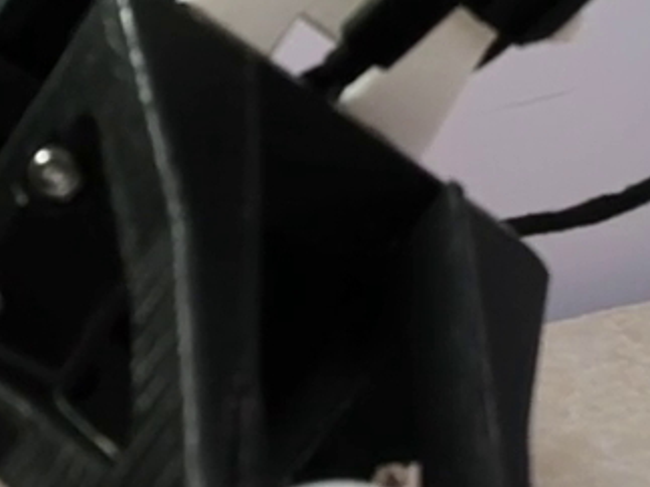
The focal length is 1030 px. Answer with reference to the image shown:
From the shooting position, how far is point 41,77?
0.154m

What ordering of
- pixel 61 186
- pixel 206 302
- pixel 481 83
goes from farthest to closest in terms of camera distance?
pixel 481 83 → pixel 61 186 → pixel 206 302

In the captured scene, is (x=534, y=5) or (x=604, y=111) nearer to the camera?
(x=534, y=5)

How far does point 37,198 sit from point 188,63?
0.085 ft

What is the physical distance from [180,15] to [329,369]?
0.194ft

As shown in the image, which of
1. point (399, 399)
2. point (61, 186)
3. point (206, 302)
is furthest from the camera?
point (399, 399)

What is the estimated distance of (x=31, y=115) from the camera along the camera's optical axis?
0.431 feet

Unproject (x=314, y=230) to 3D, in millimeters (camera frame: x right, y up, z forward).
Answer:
(-1, 2, 152)

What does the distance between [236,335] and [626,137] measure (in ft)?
2.714

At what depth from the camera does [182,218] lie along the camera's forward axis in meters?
0.102

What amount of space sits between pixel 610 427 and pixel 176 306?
0.592 meters

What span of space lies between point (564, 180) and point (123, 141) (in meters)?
0.788

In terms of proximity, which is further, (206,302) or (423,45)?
(423,45)

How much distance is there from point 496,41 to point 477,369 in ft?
0.196

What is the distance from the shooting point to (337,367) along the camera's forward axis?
157 millimetres

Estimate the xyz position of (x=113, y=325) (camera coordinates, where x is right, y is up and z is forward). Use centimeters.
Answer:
(-2.8, -1.1, 13.3)

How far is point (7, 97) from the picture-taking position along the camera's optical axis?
0.500 feet

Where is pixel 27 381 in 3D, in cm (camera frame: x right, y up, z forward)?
(-3.9, -1.8, 13.0)

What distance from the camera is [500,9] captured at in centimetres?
15.1

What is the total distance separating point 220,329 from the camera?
3.74 inches

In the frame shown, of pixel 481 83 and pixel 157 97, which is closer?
pixel 157 97

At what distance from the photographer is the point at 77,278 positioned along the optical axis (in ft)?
0.431

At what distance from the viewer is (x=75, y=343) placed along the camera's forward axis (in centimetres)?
13.3
